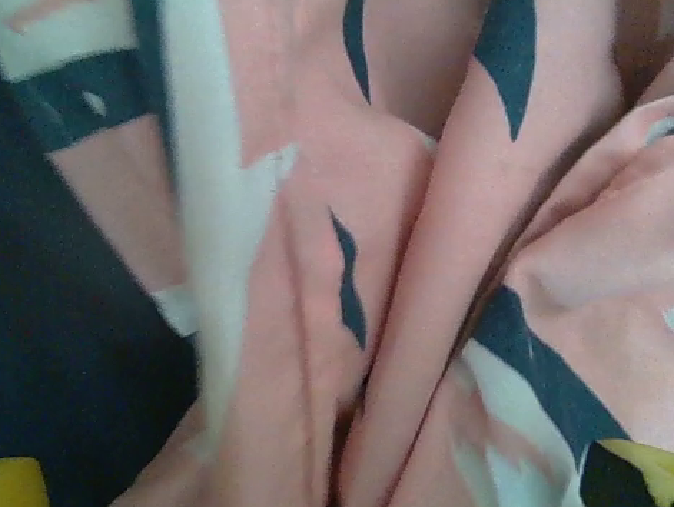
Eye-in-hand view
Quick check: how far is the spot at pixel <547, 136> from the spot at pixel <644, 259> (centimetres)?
about 3.1 centimetres
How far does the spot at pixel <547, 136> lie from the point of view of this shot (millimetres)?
about 114 millimetres
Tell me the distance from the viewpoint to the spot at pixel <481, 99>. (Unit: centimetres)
about 11.0 centimetres
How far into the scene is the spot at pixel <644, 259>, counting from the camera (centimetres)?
about 11.5 centimetres
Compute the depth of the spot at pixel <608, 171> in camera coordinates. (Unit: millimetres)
about 119 millimetres
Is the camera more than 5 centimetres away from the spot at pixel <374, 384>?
yes
